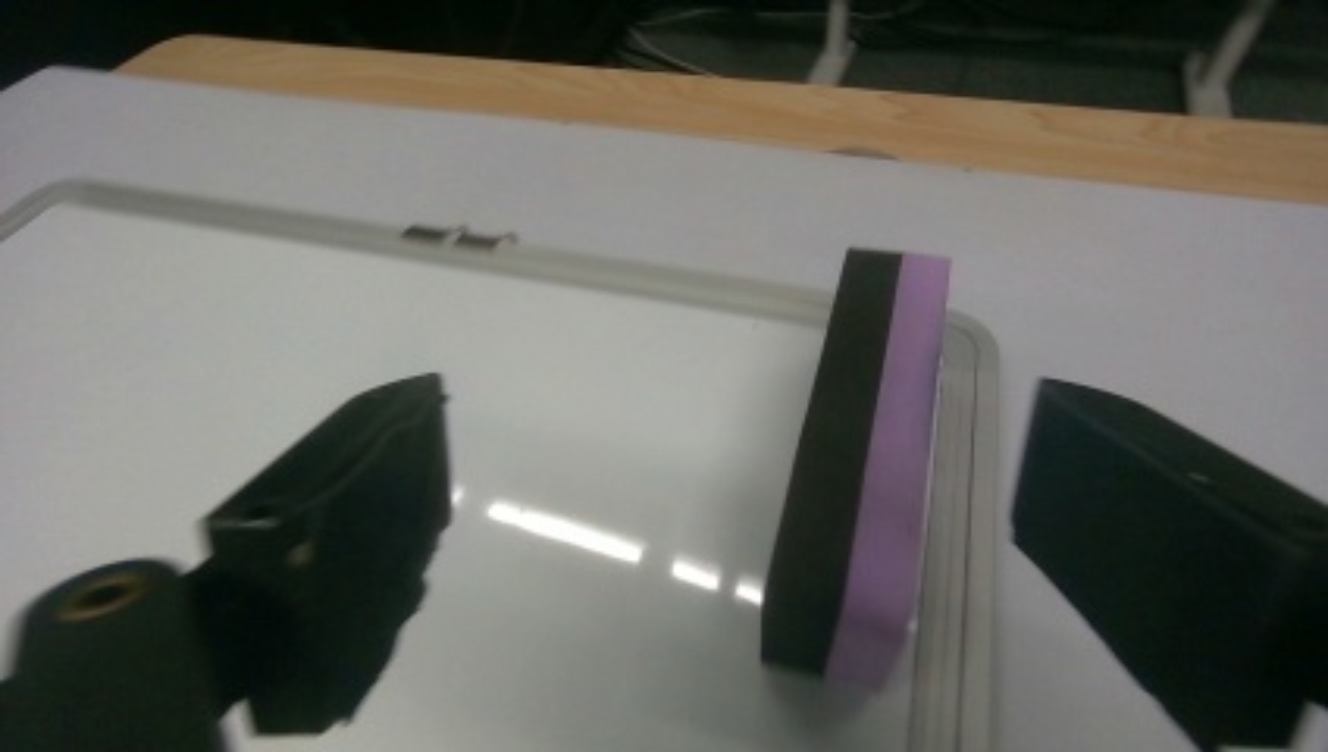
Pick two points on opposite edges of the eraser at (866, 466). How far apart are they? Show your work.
Physical size ≈ 2.7 cm
Edges: (796, 455), (926, 476)
Size in the image = sqrt((926 - 796)^2 + (476 - 455)^2) = 132 px
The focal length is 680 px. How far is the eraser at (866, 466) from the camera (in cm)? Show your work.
Depth = focal length * physical size / size in the image = 680 * 2.7 / 132 = 13.9 cm
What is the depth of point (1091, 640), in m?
0.174
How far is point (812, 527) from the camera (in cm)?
13.8
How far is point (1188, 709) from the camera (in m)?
0.069
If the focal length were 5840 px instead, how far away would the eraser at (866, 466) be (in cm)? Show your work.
Depth = focal length * physical size / size in the image = 5840 * 2.7 / 132 = 119.5 cm
